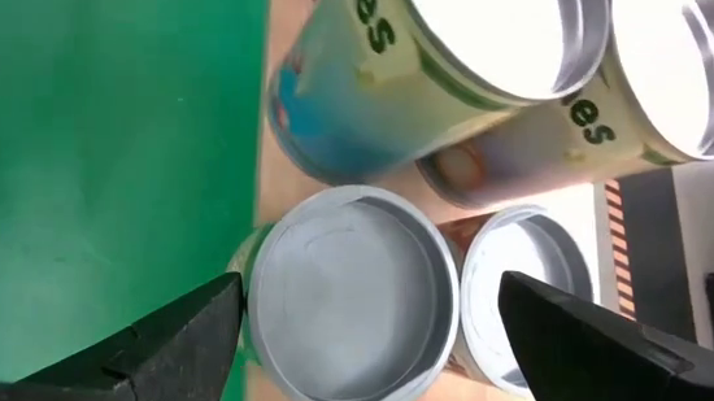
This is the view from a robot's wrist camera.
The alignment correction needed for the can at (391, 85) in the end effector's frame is 0 inches right and 2 inches up.
